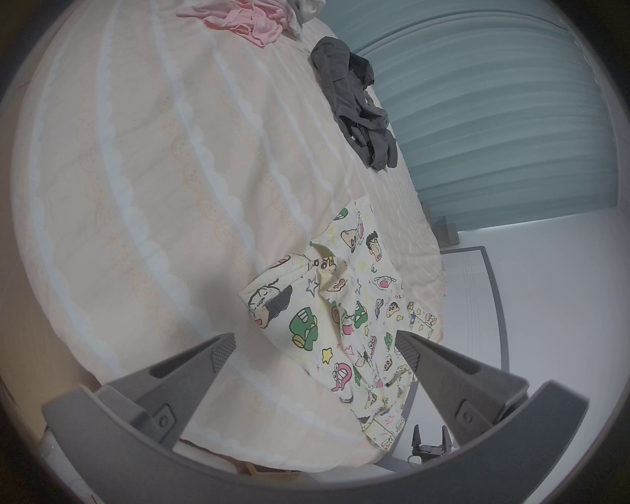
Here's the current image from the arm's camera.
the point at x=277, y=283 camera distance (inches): 6
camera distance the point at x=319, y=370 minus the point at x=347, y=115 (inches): -5
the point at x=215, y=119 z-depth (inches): 5
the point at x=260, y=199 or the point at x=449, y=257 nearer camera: point at x=260, y=199
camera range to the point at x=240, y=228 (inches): 6
